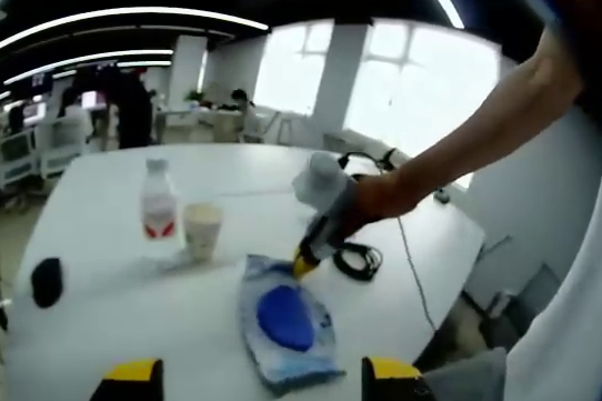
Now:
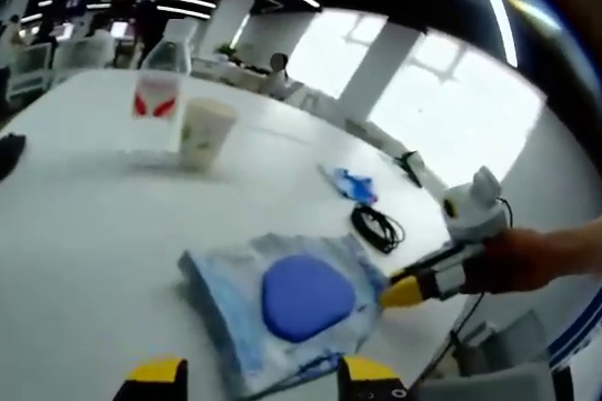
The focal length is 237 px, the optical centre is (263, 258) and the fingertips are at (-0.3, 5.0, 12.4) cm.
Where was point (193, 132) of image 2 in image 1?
[194, 238]
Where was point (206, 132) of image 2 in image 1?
[203, 237]
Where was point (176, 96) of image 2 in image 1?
[174, 219]
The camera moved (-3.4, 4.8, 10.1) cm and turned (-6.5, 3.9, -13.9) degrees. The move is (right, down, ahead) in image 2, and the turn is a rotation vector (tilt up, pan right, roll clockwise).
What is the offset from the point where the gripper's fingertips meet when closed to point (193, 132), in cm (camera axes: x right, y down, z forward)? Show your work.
Same point in image 1: (194, 238)
Lens distortion: too large to triangulate
Depth ≈ 23.7 cm
Right of the camera ≈ -8.0 cm
Down from the camera ≈ -14.5 cm
From the fingertips = (right, down, depth) − fingertips = (-8.0, -14.5, 23.7) − (-0.3, 5.0, 12.4) = (-7.7, -19.5, 11.3) cm
Between the fingers? no
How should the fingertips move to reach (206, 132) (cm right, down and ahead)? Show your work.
Same point in image 1: (203, 237)
Lens distortion: too large to triangulate
Depth ≈ 23.6 cm
Right of the camera ≈ -6.5 cm
Down from the camera ≈ -14.3 cm
From the fingertips = (right, down, depth) − fingertips = (-6.5, -14.3, 23.6) − (-0.3, 5.0, 12.4) = (-6.2, -19.3, 11.2) cm
Between the fingers? no
